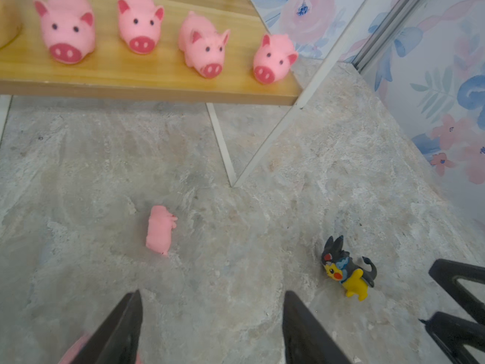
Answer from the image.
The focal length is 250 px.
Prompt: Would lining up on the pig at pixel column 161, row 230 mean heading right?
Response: No.

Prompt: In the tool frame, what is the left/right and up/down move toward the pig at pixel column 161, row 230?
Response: 0.052m to the left, then 0.089m down.

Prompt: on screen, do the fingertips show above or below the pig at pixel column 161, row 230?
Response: Below.

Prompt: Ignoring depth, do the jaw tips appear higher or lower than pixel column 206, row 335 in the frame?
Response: Higher.

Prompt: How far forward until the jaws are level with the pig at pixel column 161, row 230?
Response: 0.137m.

